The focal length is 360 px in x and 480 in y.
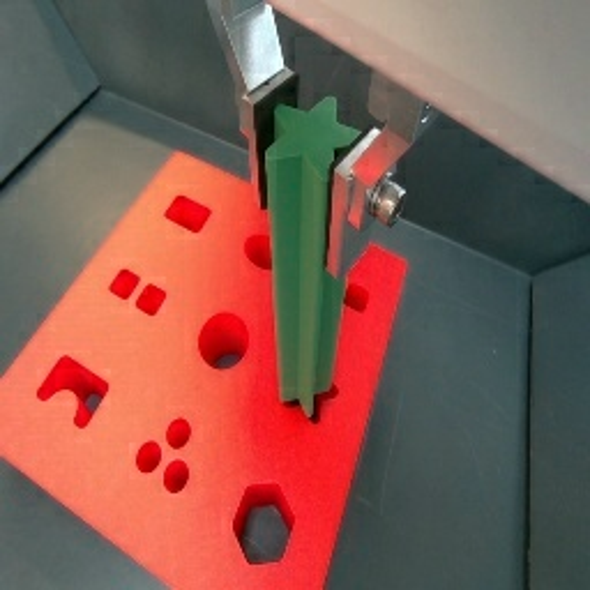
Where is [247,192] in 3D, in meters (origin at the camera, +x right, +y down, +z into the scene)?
(-0.037, -0.070, 0.326)

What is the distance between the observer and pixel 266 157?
4.97 inches

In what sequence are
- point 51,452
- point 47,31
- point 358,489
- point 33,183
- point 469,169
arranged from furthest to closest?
point 47,31, point 33,183, point 469,169, point 358,489, point 51,452

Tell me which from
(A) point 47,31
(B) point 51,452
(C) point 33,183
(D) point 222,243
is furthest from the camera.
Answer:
(A) point 47,31

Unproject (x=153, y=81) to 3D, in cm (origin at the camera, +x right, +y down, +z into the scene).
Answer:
(-16.3, -19.3, 43.1)

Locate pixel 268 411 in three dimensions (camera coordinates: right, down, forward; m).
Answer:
(-0.013, 0.059, 0.242)

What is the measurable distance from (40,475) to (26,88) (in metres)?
0.352

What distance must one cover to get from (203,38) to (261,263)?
0.194 m

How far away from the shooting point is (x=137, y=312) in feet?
0.878

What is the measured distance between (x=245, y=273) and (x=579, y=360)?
10.70 inches

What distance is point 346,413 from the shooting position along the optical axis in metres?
0.244

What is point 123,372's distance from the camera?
0.247 m

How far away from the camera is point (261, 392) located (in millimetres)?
248

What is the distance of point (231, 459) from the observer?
22.6cm

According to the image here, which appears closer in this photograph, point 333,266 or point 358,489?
point 333,266

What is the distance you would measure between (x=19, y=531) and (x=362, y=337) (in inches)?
10.25

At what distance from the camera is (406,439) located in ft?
0.951

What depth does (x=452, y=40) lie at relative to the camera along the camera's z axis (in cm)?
6.6

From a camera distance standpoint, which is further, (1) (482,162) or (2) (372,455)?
(1) (482,162)

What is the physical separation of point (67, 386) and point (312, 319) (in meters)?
0.197

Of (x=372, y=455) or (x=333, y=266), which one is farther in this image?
(x=372, y=455)

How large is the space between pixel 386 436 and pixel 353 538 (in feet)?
0.212

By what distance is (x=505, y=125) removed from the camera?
0.215 feet
